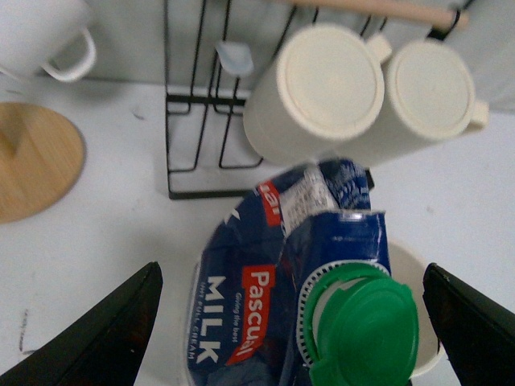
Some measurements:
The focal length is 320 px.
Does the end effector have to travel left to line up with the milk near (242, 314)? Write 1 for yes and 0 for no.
1

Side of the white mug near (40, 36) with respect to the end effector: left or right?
left

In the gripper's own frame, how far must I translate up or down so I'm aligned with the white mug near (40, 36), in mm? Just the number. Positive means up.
57

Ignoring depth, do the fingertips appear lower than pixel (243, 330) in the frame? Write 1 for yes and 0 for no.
0

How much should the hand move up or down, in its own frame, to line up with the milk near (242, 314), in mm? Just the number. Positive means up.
-45

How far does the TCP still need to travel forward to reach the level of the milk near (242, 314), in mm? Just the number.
18

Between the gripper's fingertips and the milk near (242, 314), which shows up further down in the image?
the milk near (242, 314)

